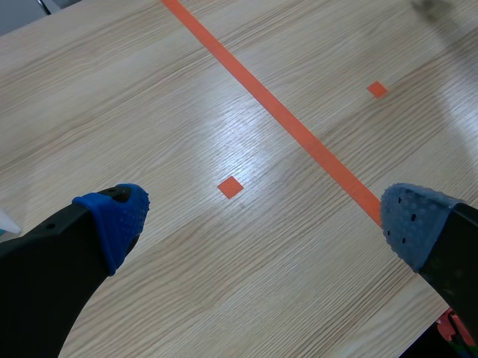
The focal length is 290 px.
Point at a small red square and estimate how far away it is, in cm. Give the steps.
Pixel: (229, 186)
Endpoints: (223, 193), (237, 181)
Apparent size = √((237 − 223)² + (193 − 181)²) = 18 px
Actual size ≈ 2.0 cm
Distance from the camera = focal length × actual size ÷ apparent size = 290 × 2.0 ÷ 18 = 32.2 cm
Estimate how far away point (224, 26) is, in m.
0.41
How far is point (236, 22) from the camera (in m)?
0.41
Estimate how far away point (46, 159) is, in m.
0.33
